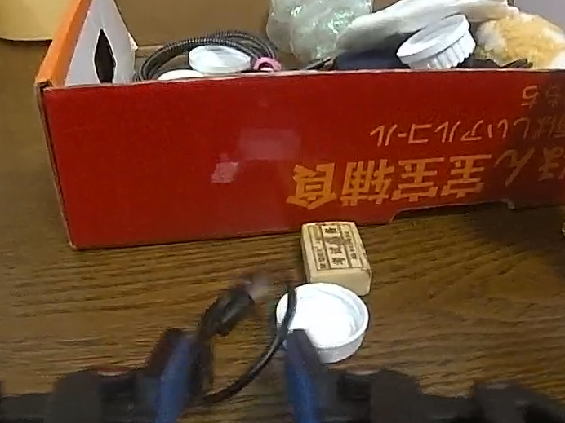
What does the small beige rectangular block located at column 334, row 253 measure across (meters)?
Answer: 0.023 m.
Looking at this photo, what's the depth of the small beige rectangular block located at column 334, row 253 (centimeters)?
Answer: 21.9 cm.
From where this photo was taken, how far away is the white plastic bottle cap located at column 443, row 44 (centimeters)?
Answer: 28.6 cm.
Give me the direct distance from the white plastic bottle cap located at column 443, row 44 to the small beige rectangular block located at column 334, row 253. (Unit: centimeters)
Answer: 13.6 cm.
